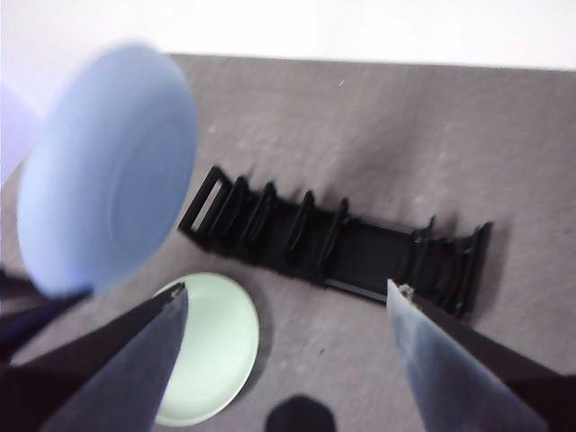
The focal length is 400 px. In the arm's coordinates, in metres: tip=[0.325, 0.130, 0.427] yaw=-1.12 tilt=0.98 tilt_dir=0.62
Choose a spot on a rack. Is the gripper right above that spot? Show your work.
Rack: pixel (333, 238)
Spot straight below the gripper: (379, 431)
Error right in the picture ≈ -0.035 m
Error up in the picture ≈ 0.236 m
Picture right, in the arm's axes = (cos(yaw), sin(yaw)) = (cos(-1.12), sin(-1.12)) = (0.436, -0.900)
Picture up, in the arm's axes = (-sin(yaw), cos(yaw)) = (0.900, 0.436)
Move = error right × picture right + error up × picture up = -0.035 × (0.436, -0.900) + 0.236 × (0.900, 0.436) = (0.197, 0.134) m
Goal = tip + move = (0.325, 0.130) + (0.197, 0.134) = (0.522, 0.264) m
Distance to move = √(0.197² + 0.134²) = 0.238 m
Lined up (within 0.02 m)? 0.238 ≥ 0.02, so no
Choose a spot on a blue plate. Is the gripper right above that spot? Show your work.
Blue plate: pixel (109, 166)
Spot straight below the gripper: (379, 431)
Error right in the picture ≈ -0.142 m
Error up in the picture ≈ 0.125 m
Picture right, in the arm's axes = (cos(yaw), sin(yaw)) = (cos(-1.12), sin(-1.12)) = (0.436, -0.900)
Picture up, in the arm's axes = (-sin(yaw), cos(yaw)) = (0.900, 0.436)
Move = error right × picture right + error up × picture up = -0.142 × (0.436, -0.900) + 0.125 × (0.900, 0.436) = (0.051, 0.182) m
Goal = tip + move = (0.325, 0.130) + (0.051, 0.182) = (0.376, 0.312) m
Distance to move = √(0.051² + 0.182²) = 0.189 m
Lined up (within 0.02 m)? 0.189 ≥ 0.02, so no
